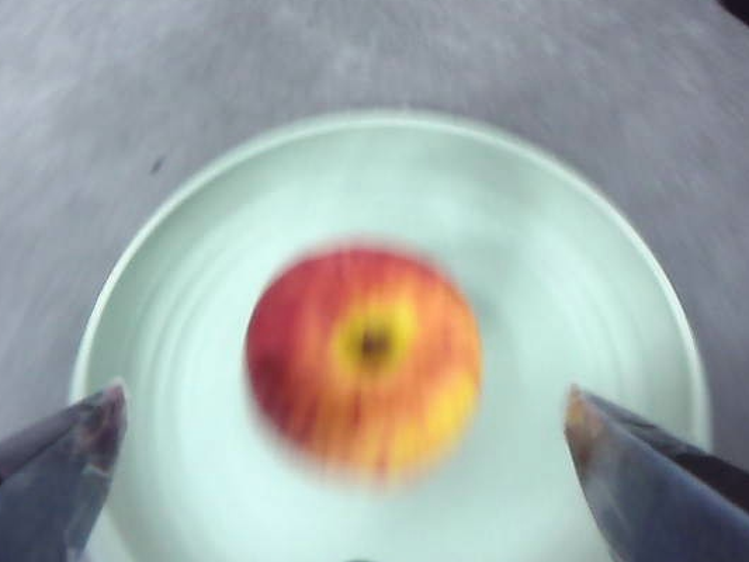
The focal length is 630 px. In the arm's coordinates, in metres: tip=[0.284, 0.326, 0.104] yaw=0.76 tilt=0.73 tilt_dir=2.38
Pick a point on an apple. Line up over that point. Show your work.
Apple: pixel (364, 353)
Going straight down, the gripper lands at: (352, 422)
Gap right in the picture ≈ 0.003 m
Gap up in the picture ≈ 0.016 m
Picture right, in the arm's axes = (cos(yaw), sin(yaw)) = (cos(0.76), sin(0.76)) = (0.725, 0.689)
Picture up, in the arm's axes = (-sin(yaw), cos(yaw)) = (-0.689, 0.725)
Move = gap right × picture right + gap up × picture up = 0.003 × (0.725, 0.689) + 0.016 × (-0.689, 0.725) = (-0.009, 0.014) m
Goal = tip + move = (0.284, 0.326) + (-0.009, 0.014) = (0.275, 0.340) m
Length of the move = √((-0.009)² + 0.014²) = 0.017 m
Lined up before moving (within 0.02 m)? 0.017 < 0.02, so yes
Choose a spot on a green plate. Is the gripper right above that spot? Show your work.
Green plate: pixel (218, 527)
Going straight down, the gripper lands at: (352, 422)
Gap right in the picture ≈ -0.047 m
Gap up in the picture ≈ -0.026 m
Picture right, in the arm's axes = (cos(yaw), sin(yaw)) = (cos(0.76), sin(0.76)) = (0.725, 0.689)
Picture up, in the arm's axes = (-sin(yaw), cos(yaw)) = (-0.689, 0.725)
Move = gap right × picture right + gap up × picture up = -0.047 × (0.725, 0.689) + (-0.026) × (-0.689, 0.725) = (-0.016, -0.051) m
Goal = tip + move = (0.284, 0.326) + (-0.016, -0.051) = (0.268, 0.275) m
Length of the move = √((-0.016)² + (-0.051)²) = 0.053 m
Lined up (within 0.02 m)? 0.053 ≥ 0.02, so no
